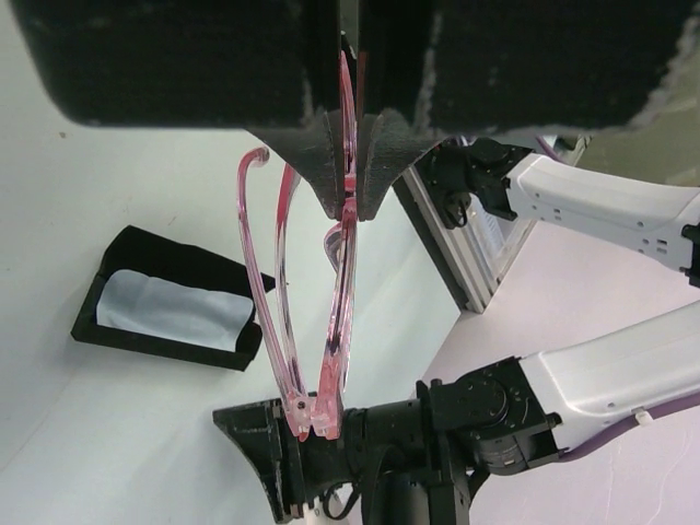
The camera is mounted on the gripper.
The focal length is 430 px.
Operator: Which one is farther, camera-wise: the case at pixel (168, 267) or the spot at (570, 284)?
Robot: spot at (570, 284)
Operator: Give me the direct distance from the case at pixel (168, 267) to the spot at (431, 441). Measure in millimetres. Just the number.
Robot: 273
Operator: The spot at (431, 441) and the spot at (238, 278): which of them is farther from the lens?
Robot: spot at (238, 278)
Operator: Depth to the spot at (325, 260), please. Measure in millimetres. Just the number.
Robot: 526
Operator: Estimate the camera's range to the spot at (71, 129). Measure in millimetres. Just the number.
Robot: 324
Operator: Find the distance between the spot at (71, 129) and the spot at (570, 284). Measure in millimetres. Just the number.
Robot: 744
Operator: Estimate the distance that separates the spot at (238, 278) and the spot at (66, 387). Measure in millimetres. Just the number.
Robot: 177
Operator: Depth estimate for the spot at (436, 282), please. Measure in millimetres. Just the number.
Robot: 699
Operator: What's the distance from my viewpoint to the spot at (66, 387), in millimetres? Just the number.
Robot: 357
